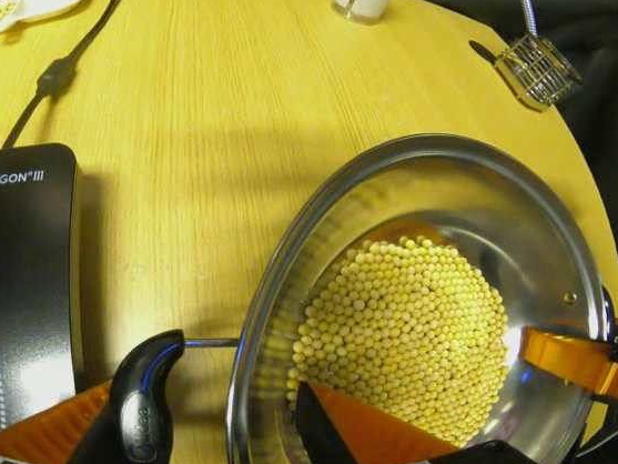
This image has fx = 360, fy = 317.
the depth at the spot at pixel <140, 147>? Looks like 19.4 cm.
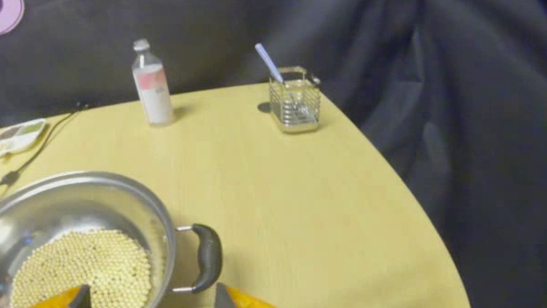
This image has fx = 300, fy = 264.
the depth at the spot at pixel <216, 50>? Looks like 65.2 cm.
